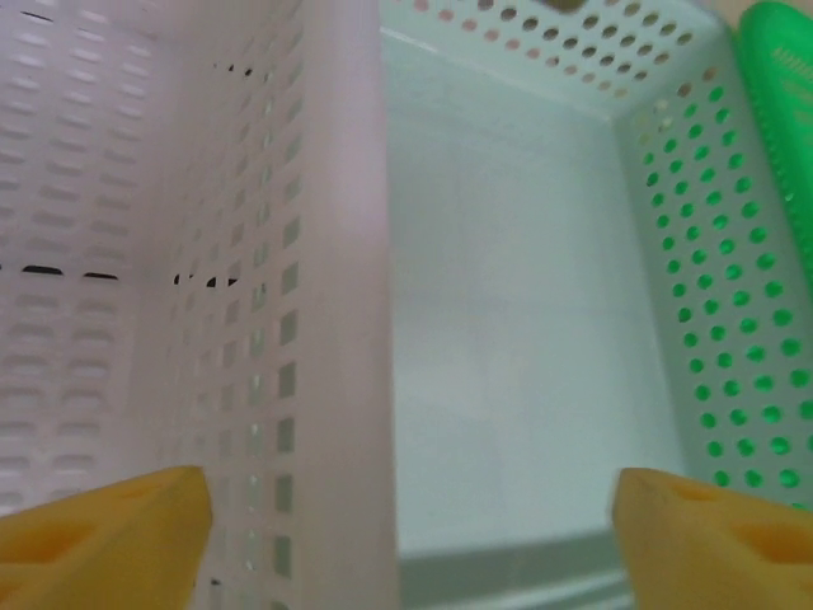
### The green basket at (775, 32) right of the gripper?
Yes.

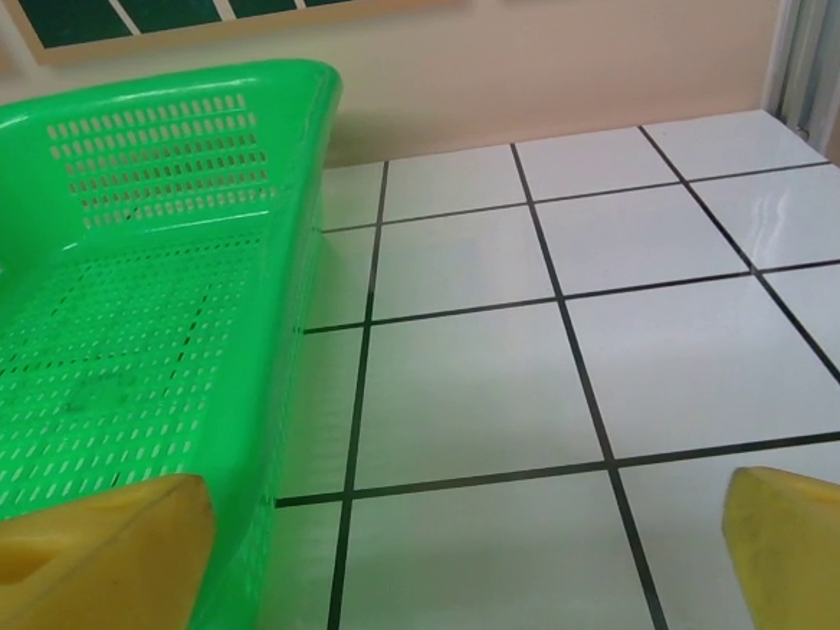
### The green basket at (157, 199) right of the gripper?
No.

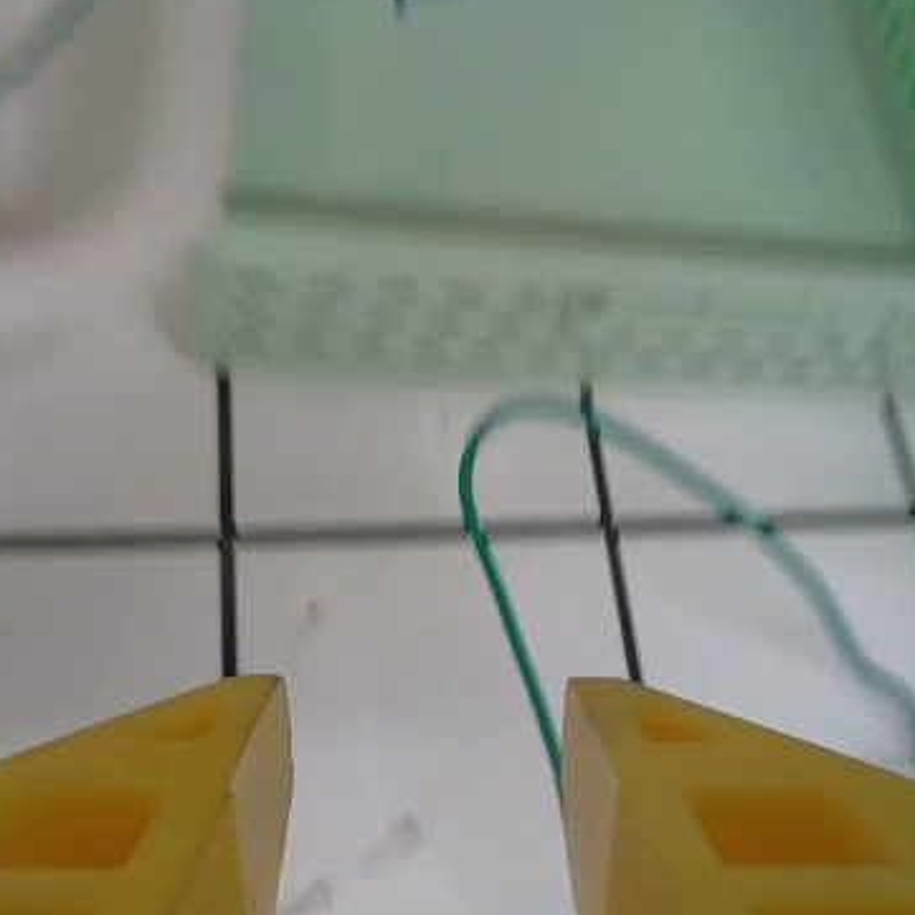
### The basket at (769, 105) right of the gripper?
Yes.

